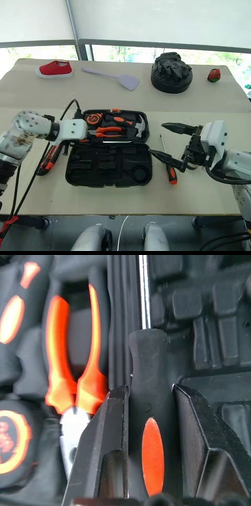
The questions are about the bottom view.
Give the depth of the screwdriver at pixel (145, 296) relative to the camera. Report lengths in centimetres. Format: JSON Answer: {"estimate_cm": 13}
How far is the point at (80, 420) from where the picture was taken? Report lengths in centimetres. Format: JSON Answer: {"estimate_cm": 13}
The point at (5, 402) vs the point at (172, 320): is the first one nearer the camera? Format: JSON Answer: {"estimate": false}
